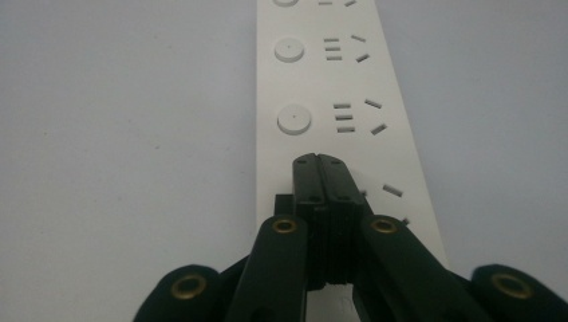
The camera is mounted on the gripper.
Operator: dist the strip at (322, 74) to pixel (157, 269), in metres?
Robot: 0.124
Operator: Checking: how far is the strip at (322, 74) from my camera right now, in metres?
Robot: 0.150
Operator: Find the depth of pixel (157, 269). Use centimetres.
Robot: 13.4
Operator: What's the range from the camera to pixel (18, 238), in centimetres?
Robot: 14.0
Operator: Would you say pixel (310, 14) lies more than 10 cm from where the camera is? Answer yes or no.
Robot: yes
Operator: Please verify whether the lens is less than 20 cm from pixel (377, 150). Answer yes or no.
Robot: yes
